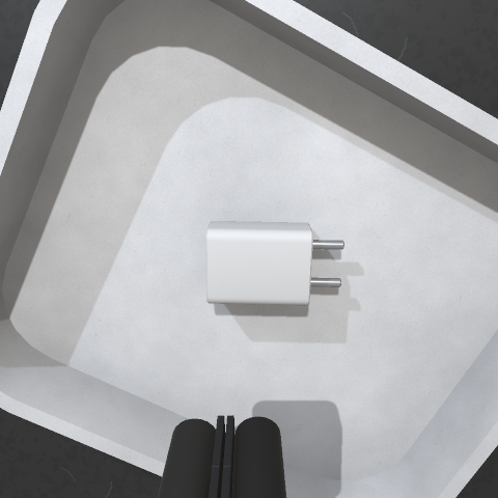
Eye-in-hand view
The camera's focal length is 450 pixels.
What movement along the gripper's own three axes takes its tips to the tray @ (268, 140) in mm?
15 to the right, 78 up, 106 forward
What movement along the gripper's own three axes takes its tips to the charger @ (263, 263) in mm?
13 to the right, 26 up, 81 forward
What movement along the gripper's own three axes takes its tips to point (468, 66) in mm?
106 to the right, 110 up, 108 forward
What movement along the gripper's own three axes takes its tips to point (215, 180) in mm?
10 to the left, 59 up, 107 forward
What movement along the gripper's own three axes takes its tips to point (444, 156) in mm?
99 to the right, 71 up, 104 forward
